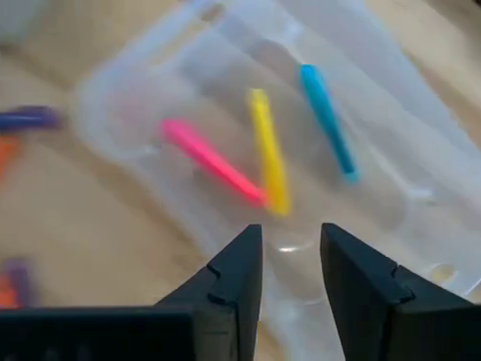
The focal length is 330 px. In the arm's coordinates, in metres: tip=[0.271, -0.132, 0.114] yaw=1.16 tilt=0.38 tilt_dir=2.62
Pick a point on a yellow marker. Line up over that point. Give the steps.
Yellow marker: at (274, 171)
Going straight down, the gripper lands at: (272, 210)
Error right in the picture ~ 0.001 m
Error up in the picture ~ 0.025 m
Picture right, in the arm's axes = (cos(yaw), sin(yaw)) = (cos(1.16), sin(1.16)) = (0.399, 0.917)
Picture up, in the arm's axes = (-sin(yaw), cos(yaw)) = (-0.917, 0.399)
Move = error right * picture right + error up * picture up = 0.001 * (0.399, 0.917) + 0.025 * (-0.917, 0.399) = (-0.023, 0.011) m
New position = tip + move = (0.271, -0.132) + (-0.023, 0.011) = (0.248, -0.121) m
Length of the move = sqrt((-0.023)**2 + 0.011**2) = 0.025 m
Lined up before moving (within 0.02 m)? 0.025 >= 0.02, so no
